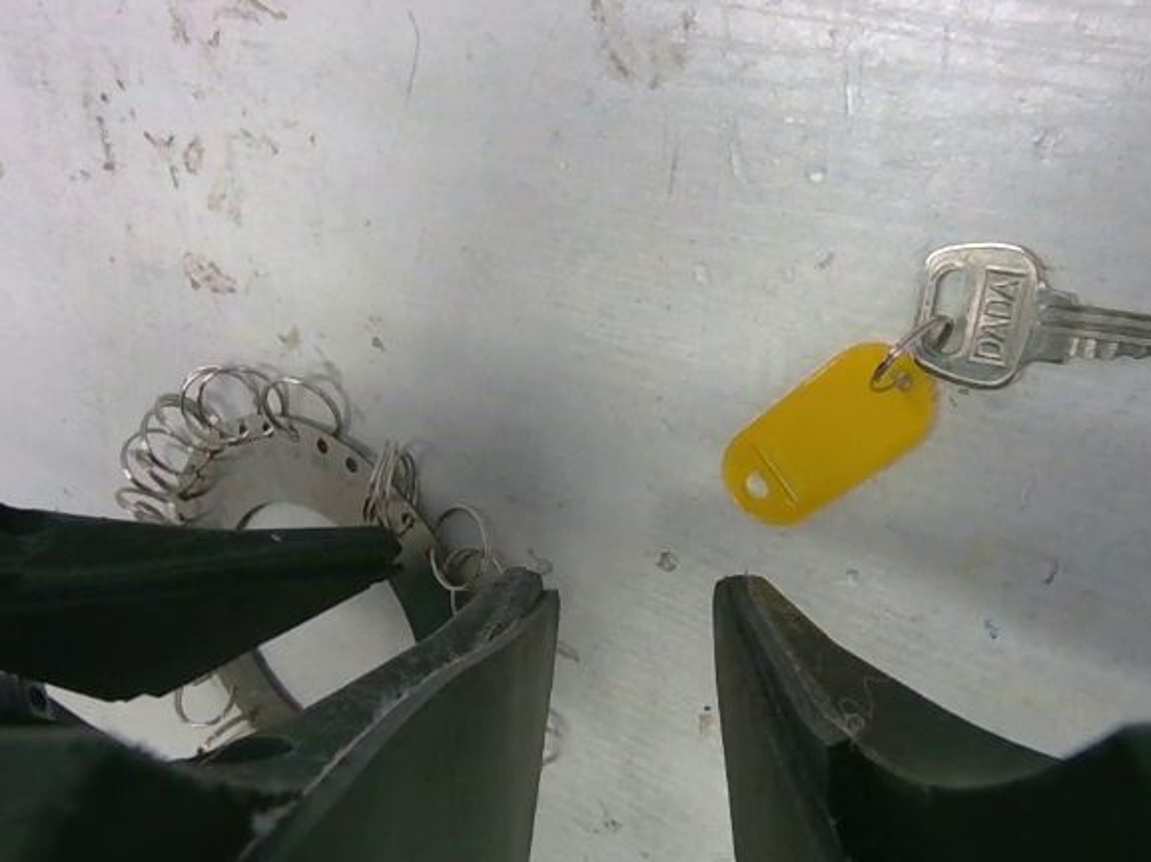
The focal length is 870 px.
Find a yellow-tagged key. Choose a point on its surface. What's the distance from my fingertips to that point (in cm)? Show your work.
Where the fingertips would meet: pixel (630, 584), depth ≈ 14.9 cm
Yellow-tagged key: pixel (826, 428), depth ≈ 17.1 cm
Ahead = object depth - fingertip depth = 17.1 - 14.9 = 2.2 cm
Right of the fingertips ≈ 3.8 cm
Down from the fingertips ≈ -2.8 cm
Straight-line distance = sqrt(ahead^2 + right^2 + down^2) = sqrt(2.2^2 + 3.8^2 + (-2.8)^2) = 5.2 cm
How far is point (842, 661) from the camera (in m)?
0.099
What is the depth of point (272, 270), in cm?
23.3
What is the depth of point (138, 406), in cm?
28.4
